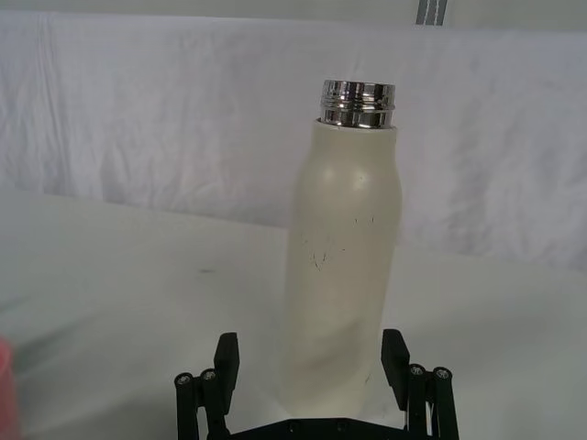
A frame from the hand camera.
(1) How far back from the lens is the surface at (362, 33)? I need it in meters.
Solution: 0.516m.
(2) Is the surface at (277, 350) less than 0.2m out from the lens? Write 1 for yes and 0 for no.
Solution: 0
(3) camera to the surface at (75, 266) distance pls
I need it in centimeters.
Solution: 44.9cm.
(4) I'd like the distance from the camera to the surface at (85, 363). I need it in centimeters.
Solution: 30.2cm.
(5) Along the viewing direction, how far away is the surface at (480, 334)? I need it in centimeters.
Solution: 37.3cm.
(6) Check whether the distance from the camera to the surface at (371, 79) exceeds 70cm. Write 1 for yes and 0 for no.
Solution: 0
